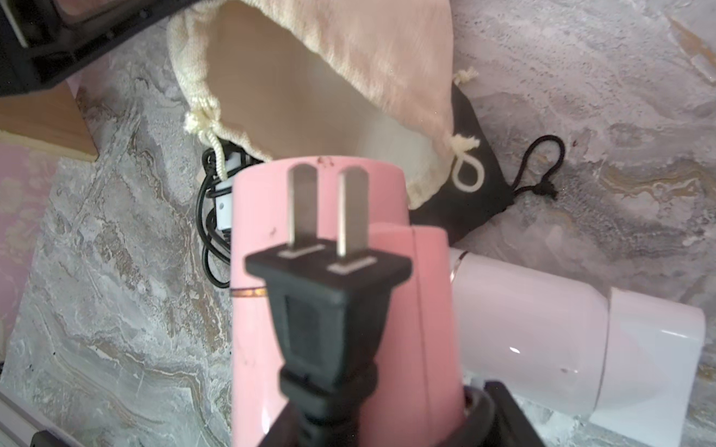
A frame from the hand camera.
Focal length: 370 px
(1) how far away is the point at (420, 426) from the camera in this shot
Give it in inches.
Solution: 2.9
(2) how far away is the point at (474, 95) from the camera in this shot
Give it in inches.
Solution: 10.8
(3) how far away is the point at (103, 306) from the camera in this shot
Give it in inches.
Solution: 19.4
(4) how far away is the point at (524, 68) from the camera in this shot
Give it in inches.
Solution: 10.1
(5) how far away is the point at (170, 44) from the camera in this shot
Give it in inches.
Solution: 6.8
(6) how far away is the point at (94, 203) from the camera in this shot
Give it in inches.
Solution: 21.2
